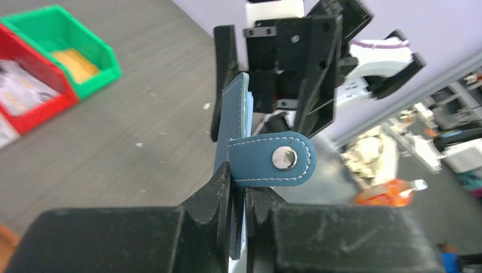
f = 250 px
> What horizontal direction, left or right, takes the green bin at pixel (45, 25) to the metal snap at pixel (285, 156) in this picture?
Right.
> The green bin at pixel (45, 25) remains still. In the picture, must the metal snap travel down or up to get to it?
Up.
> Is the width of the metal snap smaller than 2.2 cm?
Yep.
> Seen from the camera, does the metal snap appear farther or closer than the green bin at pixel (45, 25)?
Closer.
